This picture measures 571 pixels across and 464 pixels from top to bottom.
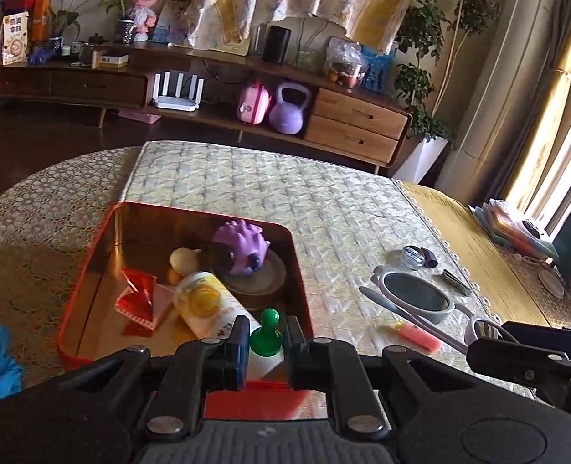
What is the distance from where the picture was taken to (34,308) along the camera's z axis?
0.252 meters

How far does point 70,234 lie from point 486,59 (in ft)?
6.923

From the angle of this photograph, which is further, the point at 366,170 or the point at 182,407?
the point at 366,170

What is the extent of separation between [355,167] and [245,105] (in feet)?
2.299

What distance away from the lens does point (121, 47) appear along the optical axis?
1421 mm

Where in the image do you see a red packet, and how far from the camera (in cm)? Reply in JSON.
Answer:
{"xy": [138, 297], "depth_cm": 26.7}

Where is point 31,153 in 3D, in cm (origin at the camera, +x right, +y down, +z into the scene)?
(-120.8, -39.1, 127.3)

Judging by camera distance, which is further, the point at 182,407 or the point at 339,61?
the point at 339,61

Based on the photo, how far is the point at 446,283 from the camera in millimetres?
468

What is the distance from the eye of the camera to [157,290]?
0.284 metres

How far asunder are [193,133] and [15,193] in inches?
60.03

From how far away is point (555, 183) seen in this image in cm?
151.0

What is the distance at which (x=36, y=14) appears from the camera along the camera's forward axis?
1324 mm

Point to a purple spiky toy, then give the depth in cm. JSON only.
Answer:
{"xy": [239, 242], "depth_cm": 29.7}

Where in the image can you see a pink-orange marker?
(415, 336)

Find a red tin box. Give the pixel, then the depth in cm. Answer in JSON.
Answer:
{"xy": [73, 304], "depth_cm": 20.9}

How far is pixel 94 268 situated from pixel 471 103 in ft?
6.775

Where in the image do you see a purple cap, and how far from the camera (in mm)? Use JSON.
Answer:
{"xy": [429, 260], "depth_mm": 481}

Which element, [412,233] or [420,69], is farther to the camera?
[420,69]

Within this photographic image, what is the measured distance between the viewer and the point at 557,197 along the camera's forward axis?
1556mm

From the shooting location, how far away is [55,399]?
0.056 meters

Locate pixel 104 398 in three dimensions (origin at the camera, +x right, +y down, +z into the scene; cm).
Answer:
(-4.0, 3.7, 6.1)
